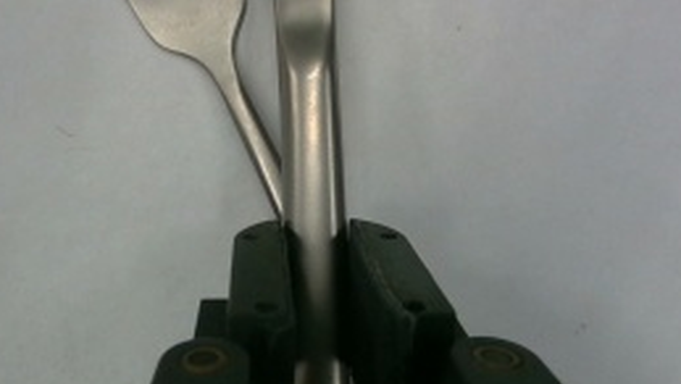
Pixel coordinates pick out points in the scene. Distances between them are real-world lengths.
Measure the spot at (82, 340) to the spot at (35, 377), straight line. 14 millimeters
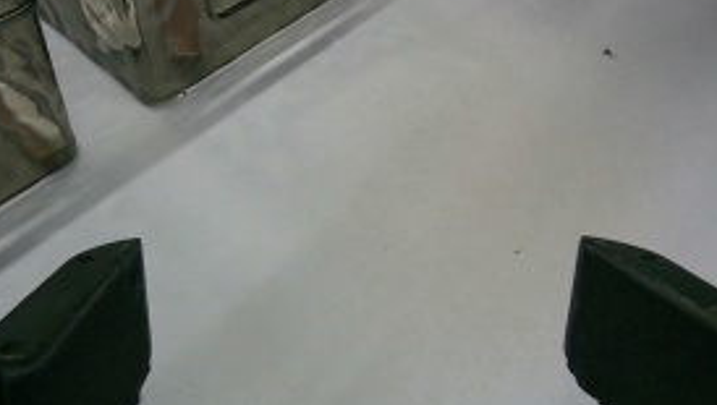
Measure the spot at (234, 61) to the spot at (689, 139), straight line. 235 millimeters
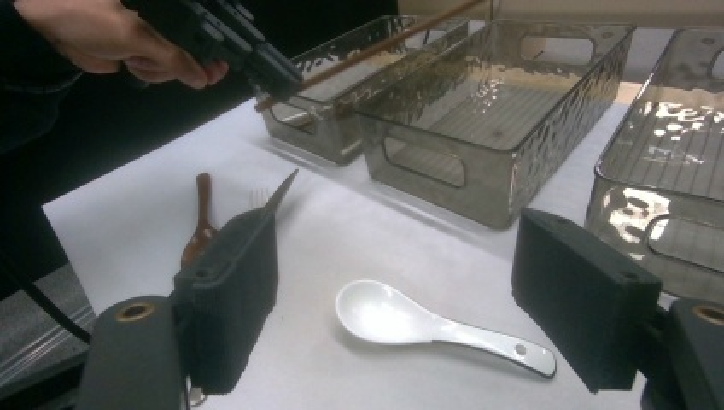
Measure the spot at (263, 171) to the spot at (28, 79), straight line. 214 millimeters
